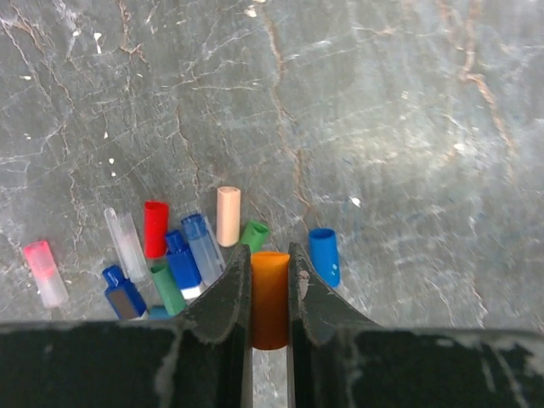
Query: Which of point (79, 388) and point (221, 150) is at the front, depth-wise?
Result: point (79, 388)
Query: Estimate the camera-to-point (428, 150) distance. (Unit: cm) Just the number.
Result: 18.5
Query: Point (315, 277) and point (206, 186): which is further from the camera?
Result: point (206, 186)
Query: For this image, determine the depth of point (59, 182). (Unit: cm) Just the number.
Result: 20.1
